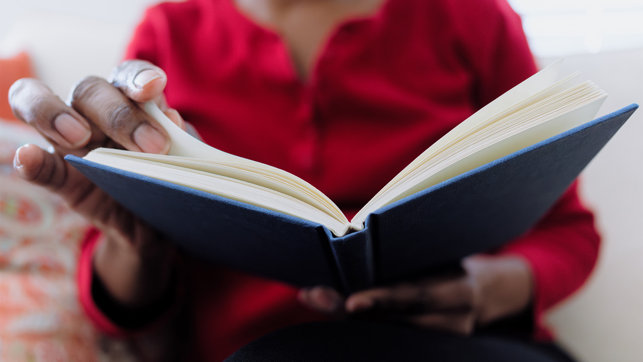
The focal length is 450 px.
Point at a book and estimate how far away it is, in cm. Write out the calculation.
Location: (397, 219)
Edges: (127, 207), (636, 107)
Span in pixels = sqrt((636 - 127)^2 + (207 - 107)^2) = 519 px
True span: about 23.5 cm
Distance from the camera = focal length * true span / span in pixels = 450 * 23.5 / 519 = 20.4 cm
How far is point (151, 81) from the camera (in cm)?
21.6
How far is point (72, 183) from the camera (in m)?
0.273
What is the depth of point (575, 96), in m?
0.198
